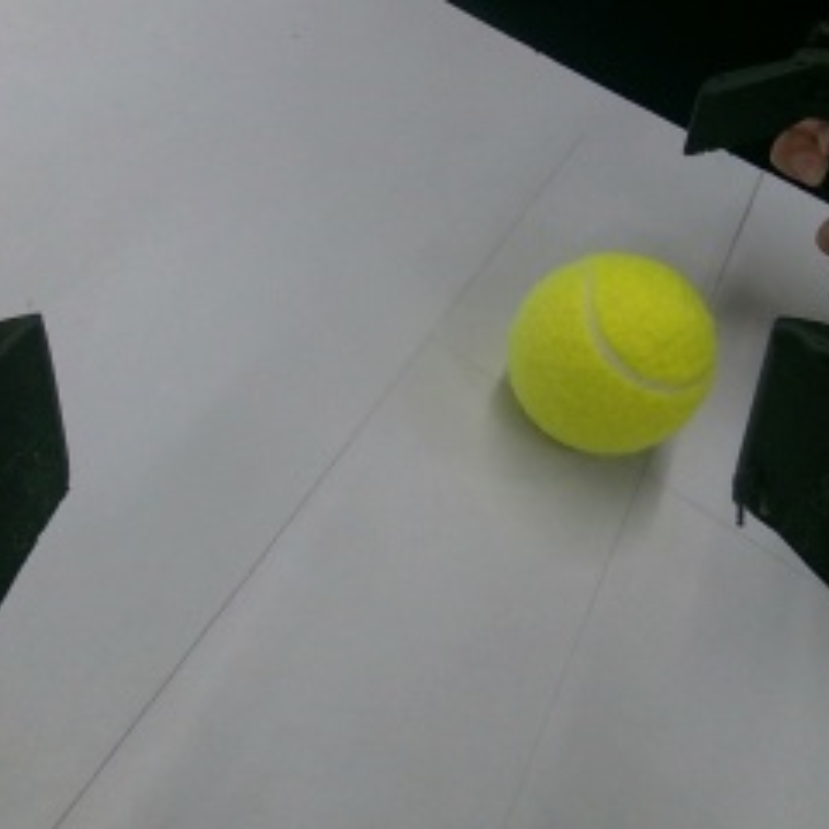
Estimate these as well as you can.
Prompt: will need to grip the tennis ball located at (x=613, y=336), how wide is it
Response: 6.1 cm

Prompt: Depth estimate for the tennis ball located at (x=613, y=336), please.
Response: 22.2 cm

